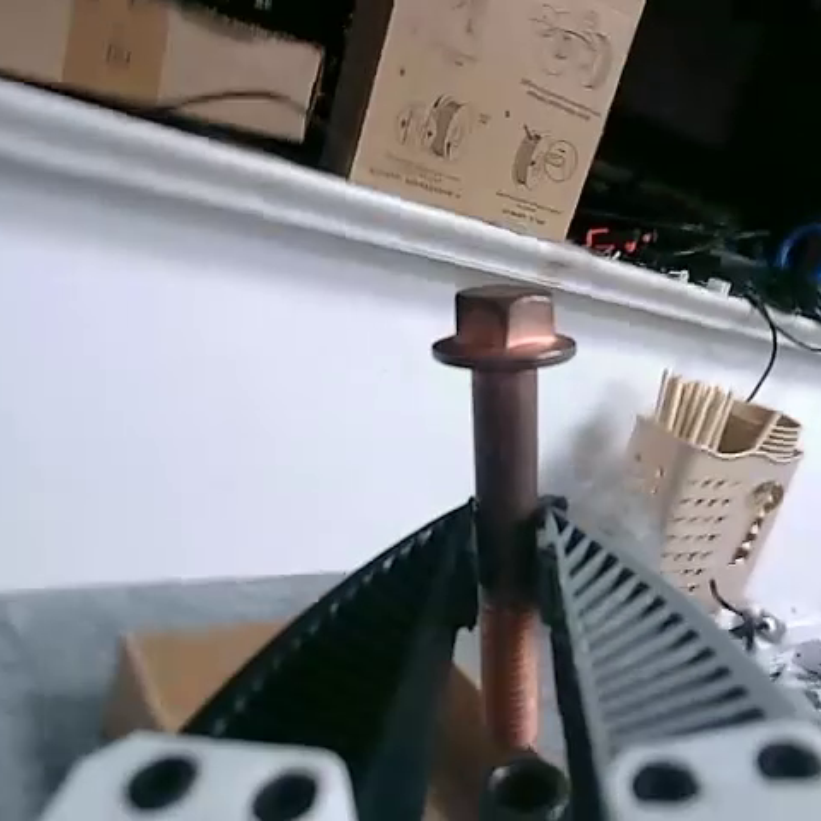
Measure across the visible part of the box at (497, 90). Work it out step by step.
Real size ~ 21.2 cm
Edge pixels: (347, 47), (604, 122)
Apparent size = sqrt((604 - 347)**2 + (122 - 47)**2) = 268 px
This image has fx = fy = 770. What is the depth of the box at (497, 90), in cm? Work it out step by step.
Depth = focal length * real size / apparent size = 770 * 21.2 / 268 = 60.9 cm
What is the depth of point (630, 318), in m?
0.694
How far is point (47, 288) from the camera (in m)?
0.429
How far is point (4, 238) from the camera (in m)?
0.409
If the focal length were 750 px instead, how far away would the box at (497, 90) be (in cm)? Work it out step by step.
Depth = focal length * real size / apparent size = 750 * 21.2 / 268 = 59.3 cm
